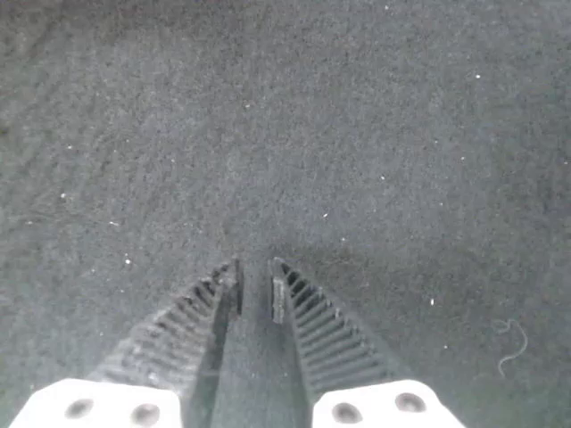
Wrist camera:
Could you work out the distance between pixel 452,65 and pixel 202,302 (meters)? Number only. 0.11
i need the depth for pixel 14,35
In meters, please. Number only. 0.14
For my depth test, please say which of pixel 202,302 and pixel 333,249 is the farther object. pixel 333,249
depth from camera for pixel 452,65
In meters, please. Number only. 0.14
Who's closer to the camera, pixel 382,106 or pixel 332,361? pixel 332,361
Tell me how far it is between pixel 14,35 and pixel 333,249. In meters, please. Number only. 0.14
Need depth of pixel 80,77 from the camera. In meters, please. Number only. 0.14
